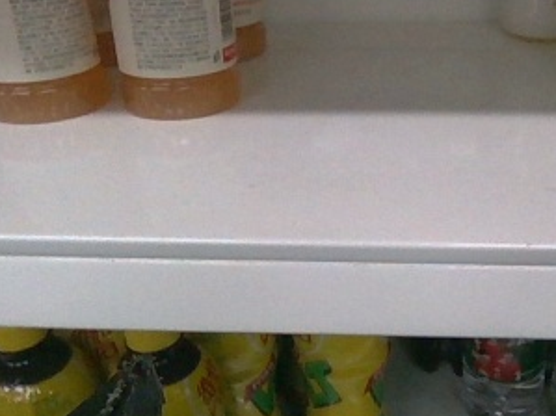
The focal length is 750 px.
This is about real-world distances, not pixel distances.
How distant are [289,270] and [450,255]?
0.200 feet

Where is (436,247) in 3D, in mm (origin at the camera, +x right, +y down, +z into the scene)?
(59, 15, 276)

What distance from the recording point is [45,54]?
0.399 m

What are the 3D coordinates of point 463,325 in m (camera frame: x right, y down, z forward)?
(0.071, 0.045, 0.279)

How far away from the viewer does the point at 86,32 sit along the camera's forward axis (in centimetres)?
41.2

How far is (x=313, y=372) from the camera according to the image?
1.638 ft

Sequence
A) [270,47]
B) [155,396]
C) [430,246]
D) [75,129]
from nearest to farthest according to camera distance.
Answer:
[155,396] → [430,246] → [75,129] → [270,47]

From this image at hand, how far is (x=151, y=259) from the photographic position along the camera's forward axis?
0.297m

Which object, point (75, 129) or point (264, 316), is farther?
point (75, 129)

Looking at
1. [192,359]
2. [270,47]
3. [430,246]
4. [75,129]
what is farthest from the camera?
[270,47]

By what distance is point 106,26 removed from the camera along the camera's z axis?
42.6cm

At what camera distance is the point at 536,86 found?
1.400 feet

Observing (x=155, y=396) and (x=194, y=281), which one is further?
(x=194, y=281)

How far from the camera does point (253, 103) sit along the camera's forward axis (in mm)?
424

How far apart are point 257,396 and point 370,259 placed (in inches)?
10.35

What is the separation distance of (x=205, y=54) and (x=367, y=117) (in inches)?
3.49

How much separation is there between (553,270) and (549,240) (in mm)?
13

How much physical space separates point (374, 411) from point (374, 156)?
0.244 metres

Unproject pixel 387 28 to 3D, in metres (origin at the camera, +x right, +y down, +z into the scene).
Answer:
(0.081, -0.132, 0.550)

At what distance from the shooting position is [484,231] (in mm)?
282

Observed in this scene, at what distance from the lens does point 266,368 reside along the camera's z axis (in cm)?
51.1

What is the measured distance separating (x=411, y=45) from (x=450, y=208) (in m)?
0.238

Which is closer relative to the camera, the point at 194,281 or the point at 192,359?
the point at 194,281
